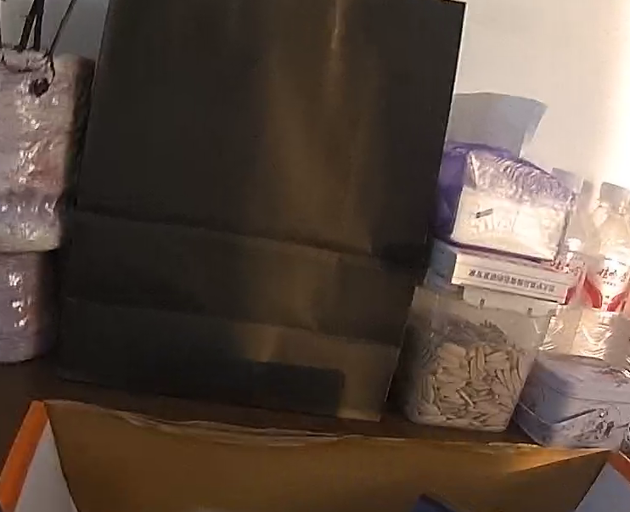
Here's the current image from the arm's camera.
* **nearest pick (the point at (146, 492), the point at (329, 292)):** The point at (146, 492).
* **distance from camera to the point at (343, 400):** 48.2 cm.
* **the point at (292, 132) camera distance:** 44.6 cm.
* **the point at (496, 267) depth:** 43.7 cm.
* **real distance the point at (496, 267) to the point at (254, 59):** 22.2 cm.
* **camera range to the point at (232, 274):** 45.8 cm.
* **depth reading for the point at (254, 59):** 43.5 cm.
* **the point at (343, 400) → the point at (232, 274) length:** 13.0 cm.
